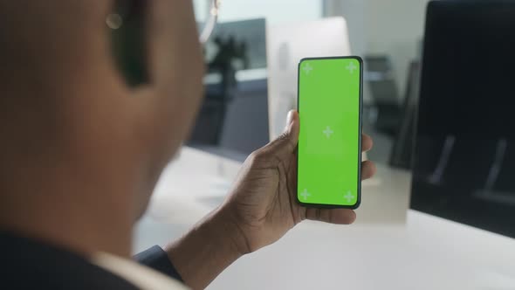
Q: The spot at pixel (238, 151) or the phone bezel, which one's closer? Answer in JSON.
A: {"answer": "phone bezel"}
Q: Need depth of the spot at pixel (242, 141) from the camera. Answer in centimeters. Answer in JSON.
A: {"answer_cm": 109.7}
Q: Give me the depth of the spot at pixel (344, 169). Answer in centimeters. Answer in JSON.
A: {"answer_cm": 79.2}
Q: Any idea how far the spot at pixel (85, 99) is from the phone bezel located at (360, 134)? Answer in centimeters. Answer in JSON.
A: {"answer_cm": 37.2}
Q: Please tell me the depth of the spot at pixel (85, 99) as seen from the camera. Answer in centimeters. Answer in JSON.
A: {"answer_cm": 48.3}
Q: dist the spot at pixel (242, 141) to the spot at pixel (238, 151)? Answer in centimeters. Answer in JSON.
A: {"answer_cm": 1.8}
